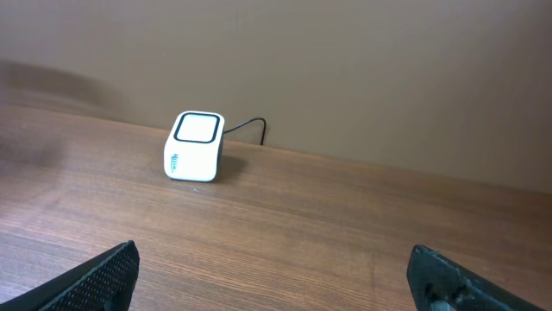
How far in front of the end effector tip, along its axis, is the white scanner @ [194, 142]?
369 mm.
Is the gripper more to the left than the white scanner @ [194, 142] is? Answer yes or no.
No.
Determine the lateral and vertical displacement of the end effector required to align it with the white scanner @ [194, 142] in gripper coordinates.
Left 137 mm; down 107 mm.
